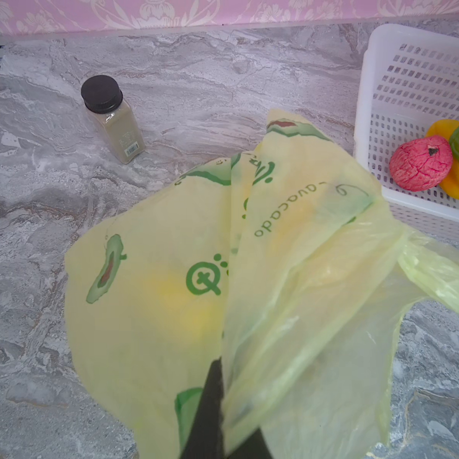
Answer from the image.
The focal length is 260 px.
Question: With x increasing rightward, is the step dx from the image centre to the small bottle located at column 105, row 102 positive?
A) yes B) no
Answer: B

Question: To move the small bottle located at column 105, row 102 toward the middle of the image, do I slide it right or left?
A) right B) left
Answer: A

